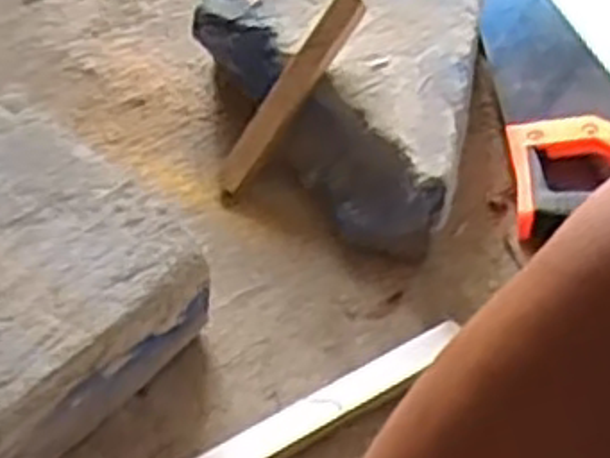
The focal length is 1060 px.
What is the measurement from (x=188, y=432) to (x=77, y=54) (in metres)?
0.355

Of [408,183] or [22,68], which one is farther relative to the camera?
[22,68]

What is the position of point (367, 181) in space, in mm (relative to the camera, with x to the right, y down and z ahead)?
(41, -31, 695)

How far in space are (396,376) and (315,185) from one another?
172 millimetres

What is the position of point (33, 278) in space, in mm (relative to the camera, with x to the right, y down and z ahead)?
(-153, 28, 590)

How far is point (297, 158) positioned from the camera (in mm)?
752

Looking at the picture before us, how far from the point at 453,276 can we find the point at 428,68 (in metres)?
0.147

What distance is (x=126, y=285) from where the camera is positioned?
0.588 meters

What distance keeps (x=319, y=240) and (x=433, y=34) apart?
0.564ft

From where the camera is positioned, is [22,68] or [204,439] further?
[22,68]

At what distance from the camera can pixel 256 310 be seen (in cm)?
67.5

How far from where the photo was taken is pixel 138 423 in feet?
2.009

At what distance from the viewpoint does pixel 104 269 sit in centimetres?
59.6

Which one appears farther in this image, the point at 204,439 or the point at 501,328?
the point at 204,439

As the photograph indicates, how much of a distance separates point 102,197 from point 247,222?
0.132m

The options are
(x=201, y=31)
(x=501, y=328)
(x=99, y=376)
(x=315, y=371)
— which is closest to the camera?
(x=501, y=328)

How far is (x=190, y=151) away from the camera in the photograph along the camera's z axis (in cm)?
76.8

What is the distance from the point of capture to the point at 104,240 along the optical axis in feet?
2.002

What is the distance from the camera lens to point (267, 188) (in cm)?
75.4

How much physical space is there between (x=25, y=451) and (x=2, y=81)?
0.354m

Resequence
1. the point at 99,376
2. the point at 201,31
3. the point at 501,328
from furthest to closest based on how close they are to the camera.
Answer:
the point at 201,31 → the point at 99,376 → the point at 501,328

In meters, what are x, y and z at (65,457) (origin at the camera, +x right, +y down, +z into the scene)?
(-0.134, 0.127, 0.590)

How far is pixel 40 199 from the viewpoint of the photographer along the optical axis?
62.9 centimetres
